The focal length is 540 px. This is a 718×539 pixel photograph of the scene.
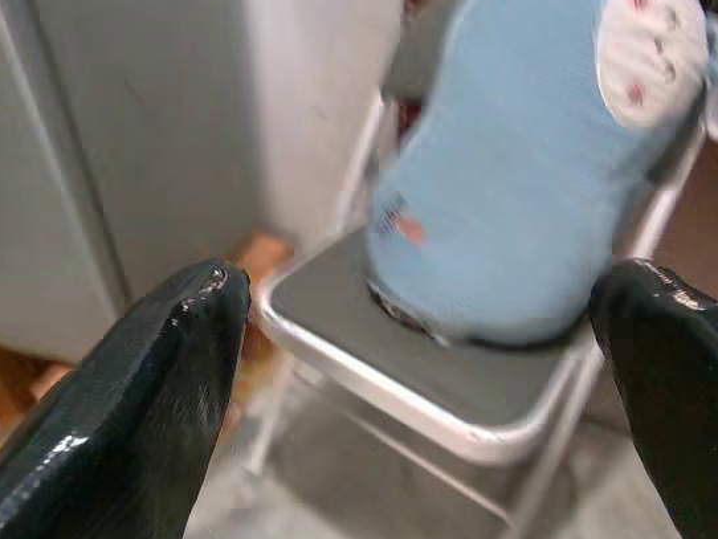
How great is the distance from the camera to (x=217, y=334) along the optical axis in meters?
0.086

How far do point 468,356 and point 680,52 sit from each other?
0.382 meters

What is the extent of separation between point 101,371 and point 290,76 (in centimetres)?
97.5

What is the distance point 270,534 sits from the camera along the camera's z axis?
2.828 feet

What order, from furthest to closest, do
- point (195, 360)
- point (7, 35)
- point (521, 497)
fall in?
point (521, 497) > point (7, 35) > point (195, 360)

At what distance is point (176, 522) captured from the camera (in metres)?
0.077

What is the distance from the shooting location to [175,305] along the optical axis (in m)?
0.078

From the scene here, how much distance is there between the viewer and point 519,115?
0.581 metres

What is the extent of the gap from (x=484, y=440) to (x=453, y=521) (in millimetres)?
402

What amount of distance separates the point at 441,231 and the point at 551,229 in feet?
0.397

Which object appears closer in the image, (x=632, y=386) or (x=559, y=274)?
(x=632, y=386)

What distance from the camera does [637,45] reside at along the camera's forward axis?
523mm

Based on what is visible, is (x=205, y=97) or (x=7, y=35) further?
(x=205, y=97)

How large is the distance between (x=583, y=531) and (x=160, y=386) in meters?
0.959

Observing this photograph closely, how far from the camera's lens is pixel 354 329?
63.0 cm

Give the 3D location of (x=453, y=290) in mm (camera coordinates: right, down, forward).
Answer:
(106, 23, 606)

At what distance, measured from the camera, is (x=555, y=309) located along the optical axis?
60.3 cm

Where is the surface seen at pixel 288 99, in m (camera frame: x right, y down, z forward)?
(-0.133, -0.317, 0.996)

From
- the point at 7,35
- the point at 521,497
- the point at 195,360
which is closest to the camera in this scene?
the point at 195,360

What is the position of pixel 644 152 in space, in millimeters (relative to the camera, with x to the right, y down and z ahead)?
(308, -126, 566)

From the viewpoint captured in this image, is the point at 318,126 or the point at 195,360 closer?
the point at 195,360

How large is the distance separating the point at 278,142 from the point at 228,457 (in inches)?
23.27

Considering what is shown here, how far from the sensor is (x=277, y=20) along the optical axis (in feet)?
2.994
